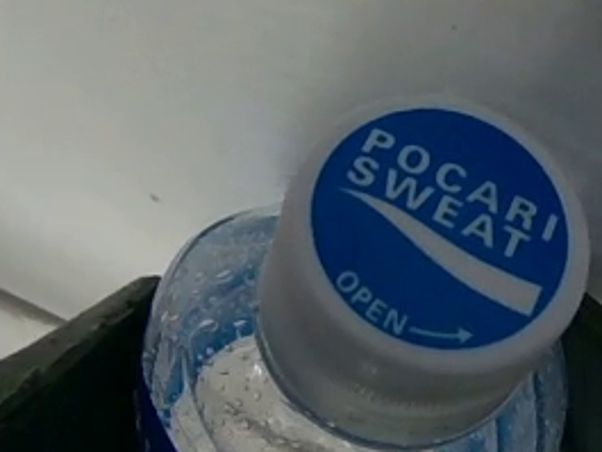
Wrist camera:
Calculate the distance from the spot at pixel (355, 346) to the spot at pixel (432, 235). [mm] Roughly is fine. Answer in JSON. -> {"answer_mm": 13}
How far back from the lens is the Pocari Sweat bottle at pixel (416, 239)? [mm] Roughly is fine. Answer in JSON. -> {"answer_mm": 87}
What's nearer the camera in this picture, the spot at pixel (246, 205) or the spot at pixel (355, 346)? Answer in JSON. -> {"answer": "spot at pixel (355, 346)"}
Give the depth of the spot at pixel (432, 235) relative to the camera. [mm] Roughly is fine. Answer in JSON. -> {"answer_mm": 87}
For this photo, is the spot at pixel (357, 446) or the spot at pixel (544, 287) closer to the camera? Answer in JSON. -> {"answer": "spot at pixel (544, 287)"}
